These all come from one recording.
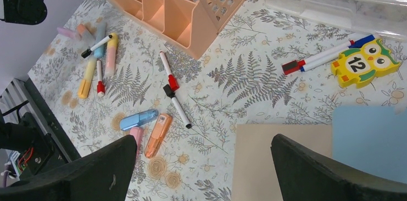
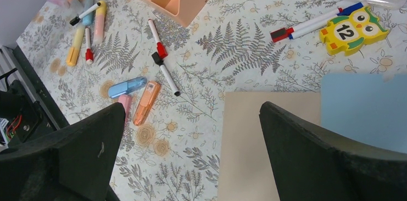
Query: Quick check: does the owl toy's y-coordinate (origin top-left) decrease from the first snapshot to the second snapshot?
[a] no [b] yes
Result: [b]
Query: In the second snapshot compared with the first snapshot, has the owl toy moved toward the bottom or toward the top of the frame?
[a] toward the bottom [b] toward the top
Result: [b]
